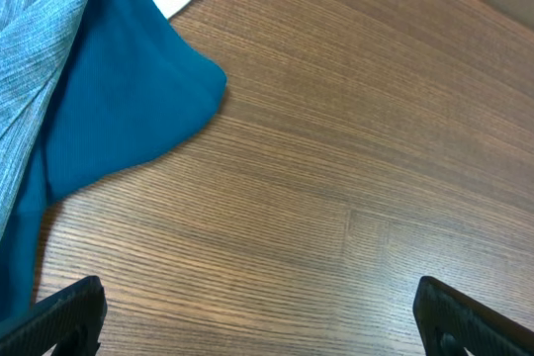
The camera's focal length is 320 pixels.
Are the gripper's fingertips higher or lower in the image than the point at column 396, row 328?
Higher
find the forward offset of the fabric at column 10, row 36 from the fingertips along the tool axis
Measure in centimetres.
Approx. 10.5 centimetres
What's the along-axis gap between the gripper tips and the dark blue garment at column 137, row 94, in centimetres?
Approx. 13.2 centimetres
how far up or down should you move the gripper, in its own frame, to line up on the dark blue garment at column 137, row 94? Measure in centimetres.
Up 3.1 centimetres
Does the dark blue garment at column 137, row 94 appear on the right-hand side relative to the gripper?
No
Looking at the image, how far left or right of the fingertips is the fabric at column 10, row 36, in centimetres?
Left 12.7 centimetres
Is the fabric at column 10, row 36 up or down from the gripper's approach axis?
Up
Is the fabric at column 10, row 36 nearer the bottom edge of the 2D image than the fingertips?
No
